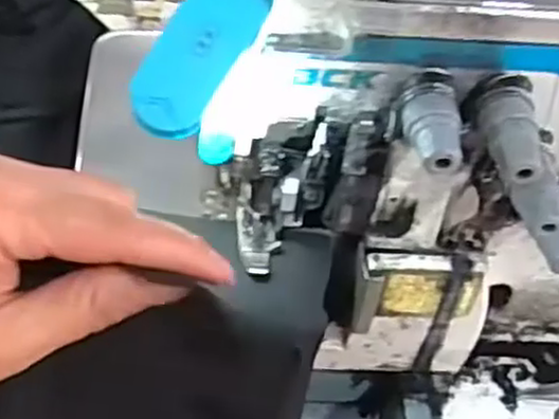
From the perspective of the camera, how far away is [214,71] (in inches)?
11.53

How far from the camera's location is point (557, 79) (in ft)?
1.11

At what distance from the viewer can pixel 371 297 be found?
1.325 ft

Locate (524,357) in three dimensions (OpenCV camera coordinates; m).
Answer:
(0.151, 0.091, 0.495)

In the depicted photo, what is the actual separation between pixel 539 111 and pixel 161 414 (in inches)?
8.19

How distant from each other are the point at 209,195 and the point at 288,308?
84 mm

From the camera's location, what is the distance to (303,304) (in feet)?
1.22

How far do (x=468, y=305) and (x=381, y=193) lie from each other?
86mm

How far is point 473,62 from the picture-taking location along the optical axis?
0.34 m

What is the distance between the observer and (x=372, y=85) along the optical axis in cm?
34.0

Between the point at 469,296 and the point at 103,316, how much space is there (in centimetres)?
23.5

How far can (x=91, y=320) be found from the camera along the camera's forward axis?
23.3cm

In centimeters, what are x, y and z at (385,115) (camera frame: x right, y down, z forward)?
(4.6, -4.1, 34.7)

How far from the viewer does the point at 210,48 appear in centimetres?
29.1

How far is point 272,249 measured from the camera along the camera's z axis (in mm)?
391

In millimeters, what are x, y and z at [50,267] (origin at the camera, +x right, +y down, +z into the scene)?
(-71, 18, 237)

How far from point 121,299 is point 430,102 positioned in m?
0.16
